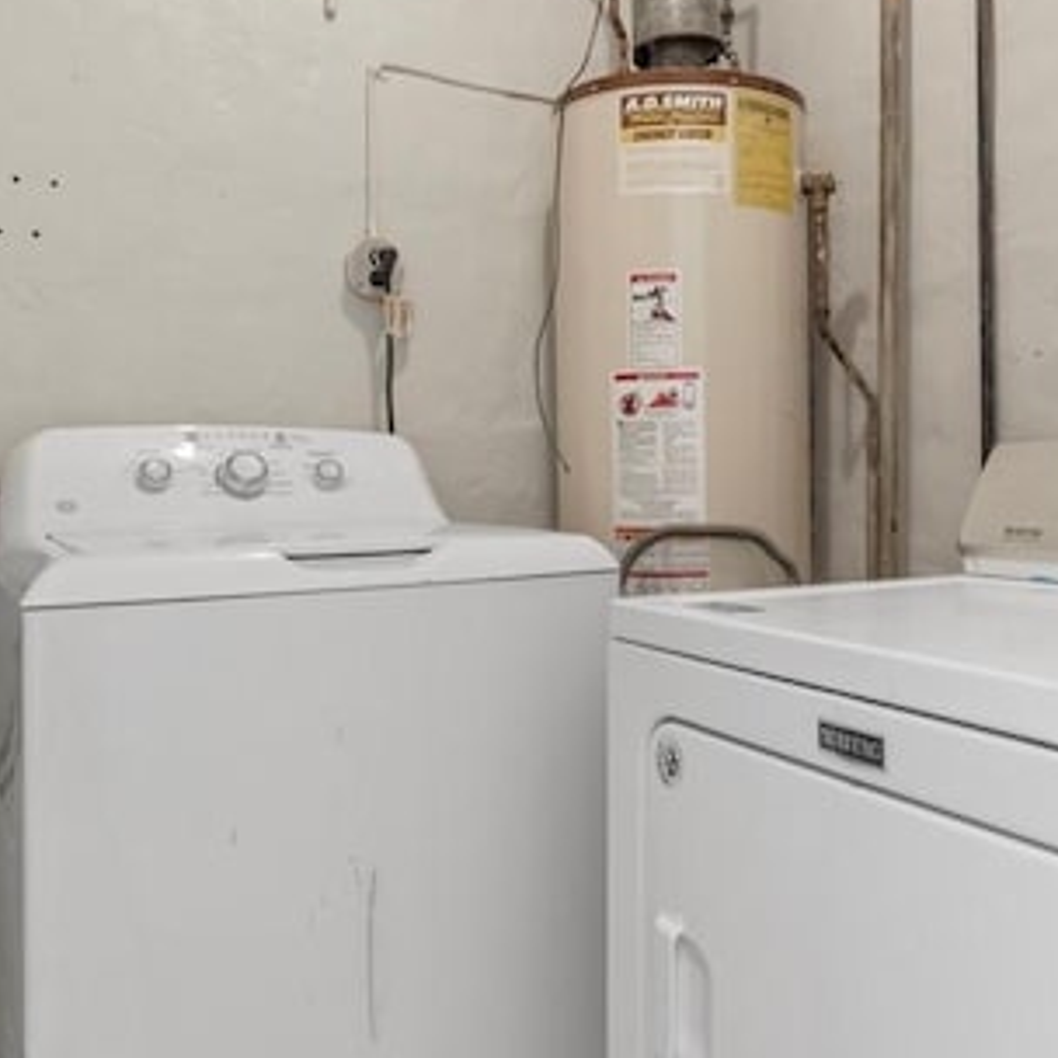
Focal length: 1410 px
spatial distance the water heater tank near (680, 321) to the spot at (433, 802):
3 ft.
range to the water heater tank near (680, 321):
7 ft.
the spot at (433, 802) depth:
6 ft.
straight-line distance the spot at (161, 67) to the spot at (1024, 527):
5 ft.
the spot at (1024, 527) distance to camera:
6 ft.
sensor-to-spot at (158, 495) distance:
6 ft.
